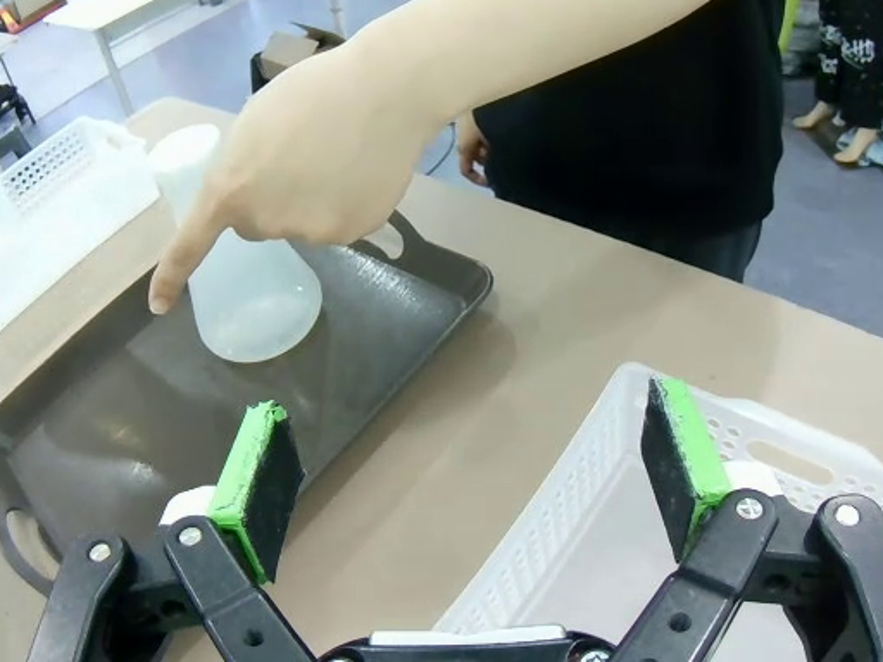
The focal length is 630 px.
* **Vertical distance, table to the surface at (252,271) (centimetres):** 8.4
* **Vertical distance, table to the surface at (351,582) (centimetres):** 0.0
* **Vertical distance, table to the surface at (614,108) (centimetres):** 7.8
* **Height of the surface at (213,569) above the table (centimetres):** 26.2
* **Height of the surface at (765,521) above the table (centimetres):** 25.3
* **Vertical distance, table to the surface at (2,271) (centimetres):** 5.8
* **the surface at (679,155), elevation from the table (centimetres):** 3.6
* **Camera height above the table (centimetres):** 35.2
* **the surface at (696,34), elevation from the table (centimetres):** 15.3
